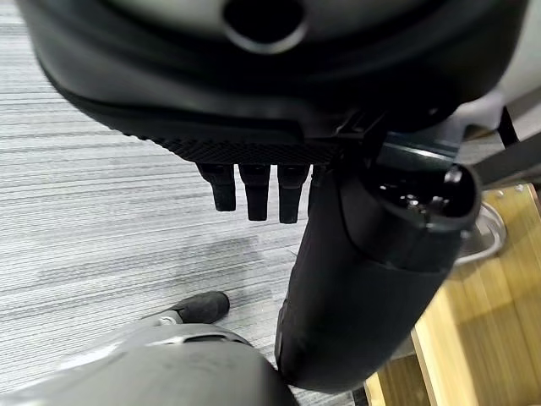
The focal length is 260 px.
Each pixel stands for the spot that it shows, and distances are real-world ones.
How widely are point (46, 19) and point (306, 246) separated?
0.210 feet

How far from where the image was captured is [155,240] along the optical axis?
0.56 metres

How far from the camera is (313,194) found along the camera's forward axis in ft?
0.28

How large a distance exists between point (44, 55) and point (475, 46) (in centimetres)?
7.4

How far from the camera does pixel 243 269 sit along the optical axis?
0.59 meters

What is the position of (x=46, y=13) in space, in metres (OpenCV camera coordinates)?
(-0.037, -0.032, 0.039)

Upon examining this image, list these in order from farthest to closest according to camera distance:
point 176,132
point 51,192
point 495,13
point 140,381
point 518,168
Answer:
point 51,192, point 518,168, point 140,381, point 176,132, point 495,13

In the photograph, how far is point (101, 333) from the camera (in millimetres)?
508

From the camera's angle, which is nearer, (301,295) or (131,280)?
(301,295)

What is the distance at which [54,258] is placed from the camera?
0.51m

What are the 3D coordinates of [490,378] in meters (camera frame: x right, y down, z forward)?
(0.307, 0.243, 0.376)

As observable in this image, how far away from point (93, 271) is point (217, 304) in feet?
0.84

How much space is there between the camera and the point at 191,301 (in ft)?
1.68

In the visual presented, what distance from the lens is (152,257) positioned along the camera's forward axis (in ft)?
1.80

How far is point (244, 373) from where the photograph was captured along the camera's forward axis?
0.339 feet

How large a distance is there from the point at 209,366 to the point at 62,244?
578mm

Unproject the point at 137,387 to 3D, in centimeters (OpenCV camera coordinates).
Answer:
(-5.1, 6.1, 9.0)

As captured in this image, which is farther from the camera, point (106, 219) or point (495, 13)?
point (106, 219)

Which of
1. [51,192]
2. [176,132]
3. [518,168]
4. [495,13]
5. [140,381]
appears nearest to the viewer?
[495,13]

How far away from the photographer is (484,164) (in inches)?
9.64

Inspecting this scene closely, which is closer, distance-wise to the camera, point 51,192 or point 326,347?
point 326,347

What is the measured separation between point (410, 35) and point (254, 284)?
59.0cm

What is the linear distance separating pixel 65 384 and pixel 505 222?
593 mm
